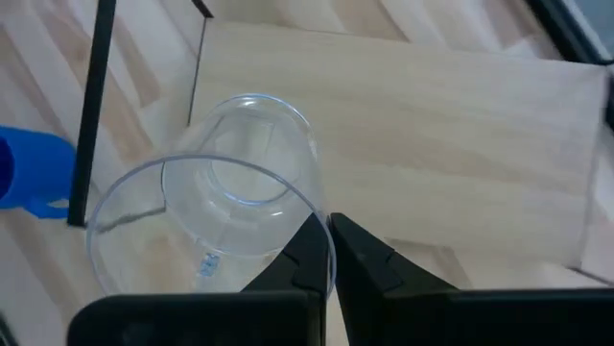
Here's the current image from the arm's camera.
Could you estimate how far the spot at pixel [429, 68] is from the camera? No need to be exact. Somewhere near 0.31 meters.
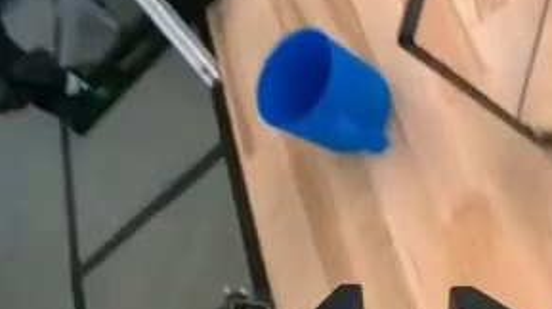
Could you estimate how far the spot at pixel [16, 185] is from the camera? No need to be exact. Somewhere near 3.18 meters.
